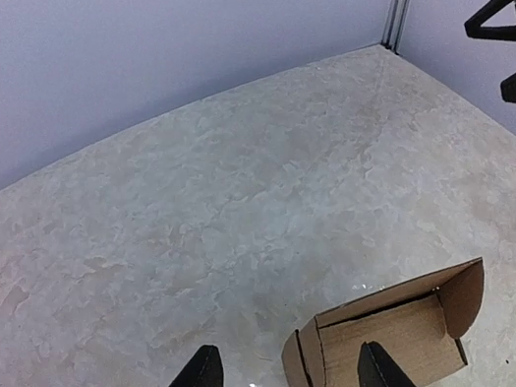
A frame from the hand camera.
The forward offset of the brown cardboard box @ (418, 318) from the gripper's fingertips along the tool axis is 9 cm.
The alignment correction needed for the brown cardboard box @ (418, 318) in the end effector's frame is 9 cm to the right and 9 cm down.
